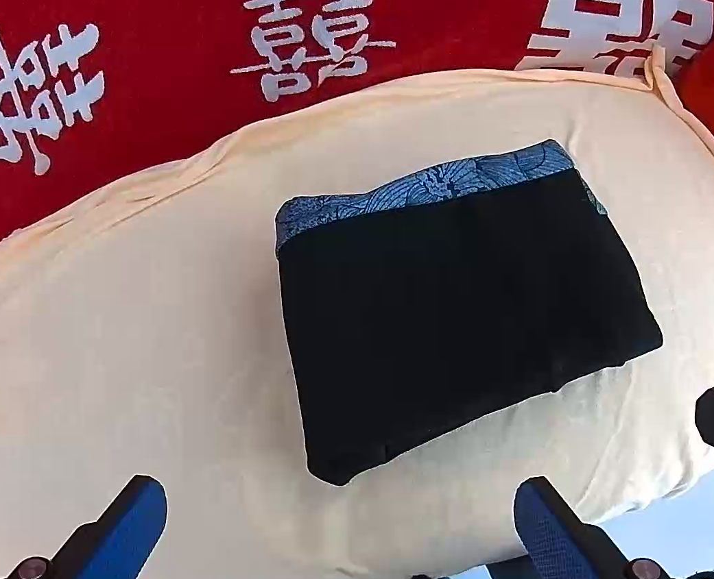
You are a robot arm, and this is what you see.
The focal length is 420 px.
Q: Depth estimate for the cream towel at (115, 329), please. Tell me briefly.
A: 414 millimeters or so.
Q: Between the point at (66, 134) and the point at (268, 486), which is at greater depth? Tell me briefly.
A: The point at (66, 134) is the farther one.
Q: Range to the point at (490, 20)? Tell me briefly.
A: The point at (490, 20) sits about 415 millimeters away.
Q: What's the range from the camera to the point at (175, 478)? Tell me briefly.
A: Maybe 351 millimeters.
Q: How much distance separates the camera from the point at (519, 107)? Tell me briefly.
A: 474 millimeters.
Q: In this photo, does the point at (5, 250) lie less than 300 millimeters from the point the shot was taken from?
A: Nope.
